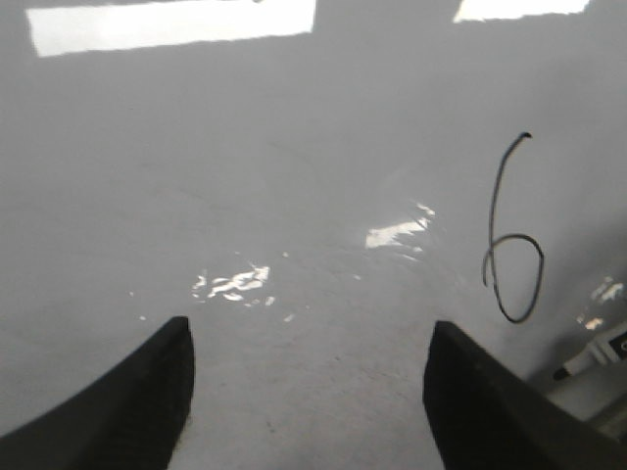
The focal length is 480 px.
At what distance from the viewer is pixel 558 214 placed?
29.1cm

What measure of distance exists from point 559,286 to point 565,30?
16.2 cm

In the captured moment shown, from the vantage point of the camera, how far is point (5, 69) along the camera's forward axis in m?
0.178

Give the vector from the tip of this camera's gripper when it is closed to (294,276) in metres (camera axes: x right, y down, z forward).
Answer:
(-0.009, -0.005, 0.101)

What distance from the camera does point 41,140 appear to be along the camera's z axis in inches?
7.14

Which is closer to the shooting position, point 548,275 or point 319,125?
point 319,125

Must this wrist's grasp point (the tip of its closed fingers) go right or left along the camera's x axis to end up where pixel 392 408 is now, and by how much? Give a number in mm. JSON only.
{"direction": "right", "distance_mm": 37}

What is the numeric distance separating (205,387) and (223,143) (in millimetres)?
102

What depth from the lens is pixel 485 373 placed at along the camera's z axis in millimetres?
89

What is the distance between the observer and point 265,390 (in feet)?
0.679

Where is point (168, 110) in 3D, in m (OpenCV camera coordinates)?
(-0.061, -0.044, 0.202)

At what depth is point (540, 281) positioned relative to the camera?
27.9cm

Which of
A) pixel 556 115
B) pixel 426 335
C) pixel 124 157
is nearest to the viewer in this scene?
pixel 124 157

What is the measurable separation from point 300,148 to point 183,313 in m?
0.089

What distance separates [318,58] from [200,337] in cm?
13.9

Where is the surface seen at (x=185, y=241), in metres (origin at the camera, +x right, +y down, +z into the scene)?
(-0.053, 0.011, 0.200)

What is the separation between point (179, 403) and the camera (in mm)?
99

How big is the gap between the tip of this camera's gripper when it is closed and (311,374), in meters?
0.106

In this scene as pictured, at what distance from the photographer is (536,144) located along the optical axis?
0.290 m

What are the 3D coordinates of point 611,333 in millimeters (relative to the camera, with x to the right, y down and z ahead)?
(143, 57, 235)

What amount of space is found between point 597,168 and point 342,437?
9.08 inches

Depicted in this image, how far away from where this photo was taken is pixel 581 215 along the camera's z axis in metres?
0.299

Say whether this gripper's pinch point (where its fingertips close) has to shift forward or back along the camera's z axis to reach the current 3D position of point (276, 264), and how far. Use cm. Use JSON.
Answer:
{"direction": "forward", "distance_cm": 9.8}

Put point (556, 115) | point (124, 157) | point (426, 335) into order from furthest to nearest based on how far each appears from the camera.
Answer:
1. point (556, 115)
2. point (426, 335)
3. point (124, 157)

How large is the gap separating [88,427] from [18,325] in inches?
4.99

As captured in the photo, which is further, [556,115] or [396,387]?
[556,115]

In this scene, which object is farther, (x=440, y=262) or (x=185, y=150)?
(x=440, y=262)
